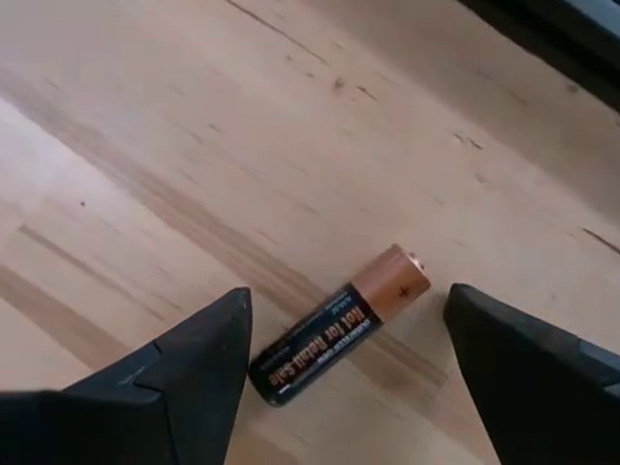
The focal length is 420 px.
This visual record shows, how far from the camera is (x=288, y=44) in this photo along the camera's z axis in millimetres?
108

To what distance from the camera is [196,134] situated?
0.354 ft

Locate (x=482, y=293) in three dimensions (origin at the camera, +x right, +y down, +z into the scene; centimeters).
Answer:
(4.1, 1.5, 9.9)

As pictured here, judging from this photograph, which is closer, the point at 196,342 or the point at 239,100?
the point at 196,342

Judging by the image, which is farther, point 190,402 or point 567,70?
point 567,70

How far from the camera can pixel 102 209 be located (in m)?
0.11

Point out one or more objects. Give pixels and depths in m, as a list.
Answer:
- black-and-copper battery (337,327): 0.103 m

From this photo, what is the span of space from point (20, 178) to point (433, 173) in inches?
4.19

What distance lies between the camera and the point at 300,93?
107 millimetres

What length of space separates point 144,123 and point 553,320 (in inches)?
4.56

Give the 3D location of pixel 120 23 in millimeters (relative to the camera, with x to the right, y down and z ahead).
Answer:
(-49, -54, 109)

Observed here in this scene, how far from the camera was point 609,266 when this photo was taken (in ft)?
0.34

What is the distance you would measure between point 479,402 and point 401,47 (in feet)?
0.28

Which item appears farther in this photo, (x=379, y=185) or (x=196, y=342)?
(x=379, y=185)

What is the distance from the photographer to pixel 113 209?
10.8 cm

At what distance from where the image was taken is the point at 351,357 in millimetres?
105

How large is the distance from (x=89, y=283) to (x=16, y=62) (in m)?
0.06

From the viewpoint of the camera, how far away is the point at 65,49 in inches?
4.30
